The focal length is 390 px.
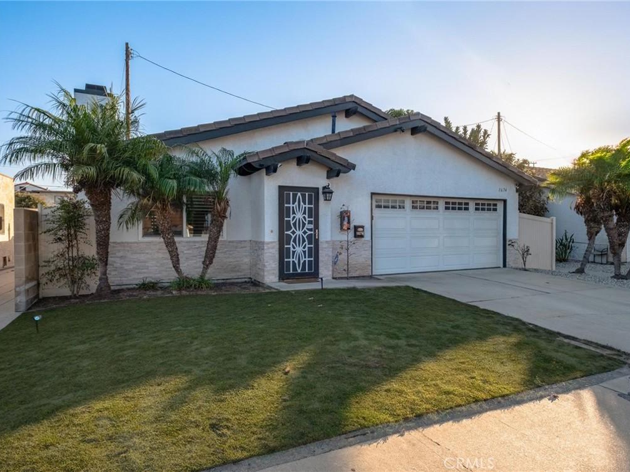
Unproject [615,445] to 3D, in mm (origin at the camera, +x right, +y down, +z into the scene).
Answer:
(2418, 1687, 3099)

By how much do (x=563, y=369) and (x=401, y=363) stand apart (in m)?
1.96

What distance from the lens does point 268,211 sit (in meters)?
10.0

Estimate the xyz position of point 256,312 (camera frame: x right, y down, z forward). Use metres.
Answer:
(-1.10, 1.44, 7.28)

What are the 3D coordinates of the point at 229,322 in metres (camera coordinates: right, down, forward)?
(-1.45, 1.48, 6.60)

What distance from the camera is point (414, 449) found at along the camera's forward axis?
2.98m

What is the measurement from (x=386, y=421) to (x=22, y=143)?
8.55m

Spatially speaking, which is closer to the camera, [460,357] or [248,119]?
[460,357]

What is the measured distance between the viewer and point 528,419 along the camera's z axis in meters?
3.50

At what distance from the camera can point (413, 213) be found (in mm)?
12609

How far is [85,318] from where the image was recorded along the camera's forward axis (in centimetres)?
705

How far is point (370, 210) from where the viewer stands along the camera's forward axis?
11.8 metres

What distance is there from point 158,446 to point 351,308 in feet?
16.4

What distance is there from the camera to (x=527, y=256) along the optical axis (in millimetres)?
14432

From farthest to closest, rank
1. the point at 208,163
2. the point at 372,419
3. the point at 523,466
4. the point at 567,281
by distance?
the point at 567,281 > the point at 208,163 > the point at 372,419 > the point at 523,466

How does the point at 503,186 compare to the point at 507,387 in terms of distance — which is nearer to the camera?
the point at 507,387

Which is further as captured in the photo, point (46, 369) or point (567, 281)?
point (567, 281)

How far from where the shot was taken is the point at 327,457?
2.83 meters

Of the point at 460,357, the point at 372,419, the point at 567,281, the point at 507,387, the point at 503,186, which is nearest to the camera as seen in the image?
the point at 372,419

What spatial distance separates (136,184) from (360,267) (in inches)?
260

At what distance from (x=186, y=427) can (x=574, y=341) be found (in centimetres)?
559

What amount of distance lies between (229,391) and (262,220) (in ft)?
21.6

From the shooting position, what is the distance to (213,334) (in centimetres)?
588
